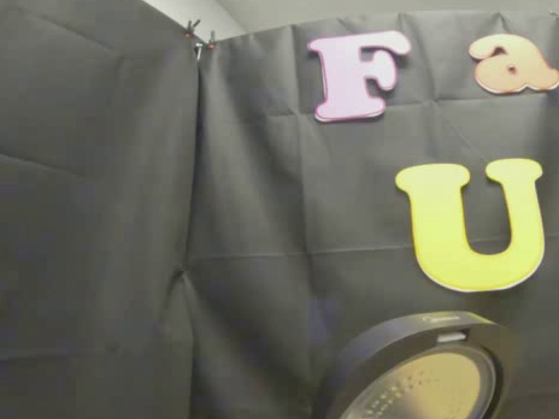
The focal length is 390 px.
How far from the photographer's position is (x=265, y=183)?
3.292 feet

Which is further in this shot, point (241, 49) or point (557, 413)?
point (241, 49)

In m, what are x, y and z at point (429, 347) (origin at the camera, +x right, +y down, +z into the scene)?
(0.139, 0.139, 0.311)

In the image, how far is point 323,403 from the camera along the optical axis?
31.9 centimetres

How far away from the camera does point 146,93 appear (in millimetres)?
992

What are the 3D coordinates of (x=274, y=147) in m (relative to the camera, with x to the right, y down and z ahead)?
(-0.014, -0.191, 1.027)

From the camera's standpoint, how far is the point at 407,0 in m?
2.380

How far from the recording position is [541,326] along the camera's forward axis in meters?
0.669

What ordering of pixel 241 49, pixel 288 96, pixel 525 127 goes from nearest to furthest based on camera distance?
pixel 525 127 < pixel 288 96 < pixel 241 49

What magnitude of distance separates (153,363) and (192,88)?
3.097 feet

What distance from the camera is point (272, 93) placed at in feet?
3.583

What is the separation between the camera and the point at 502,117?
849 mm

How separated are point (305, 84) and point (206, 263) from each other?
63.7cm

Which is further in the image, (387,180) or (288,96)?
(288,96)

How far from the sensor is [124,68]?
930 mm

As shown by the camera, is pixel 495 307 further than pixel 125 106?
No

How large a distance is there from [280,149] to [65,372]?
0.791 m

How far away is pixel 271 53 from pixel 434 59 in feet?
1.654

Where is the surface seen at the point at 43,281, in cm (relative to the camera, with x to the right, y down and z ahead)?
(-43.6, 13.8, 60.4)

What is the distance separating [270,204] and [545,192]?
689 millimetres

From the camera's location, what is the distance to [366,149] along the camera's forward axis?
0.941 m

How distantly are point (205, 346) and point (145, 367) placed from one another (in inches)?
7.32

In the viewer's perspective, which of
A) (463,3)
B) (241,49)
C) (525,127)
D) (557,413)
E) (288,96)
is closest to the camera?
(557,413)
